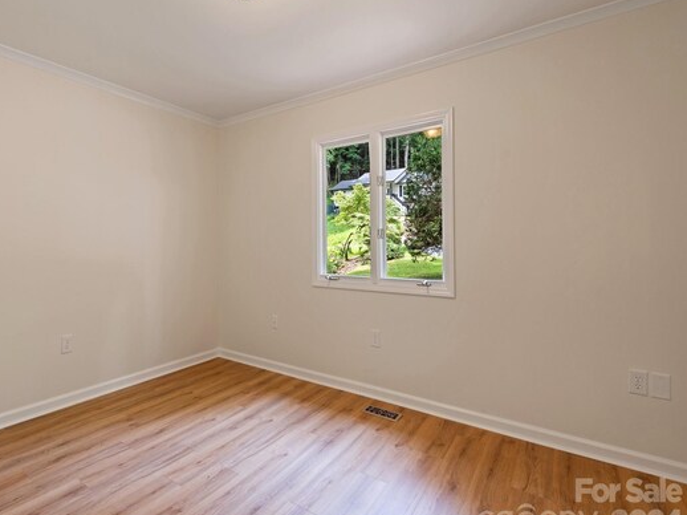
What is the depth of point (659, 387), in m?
1.949
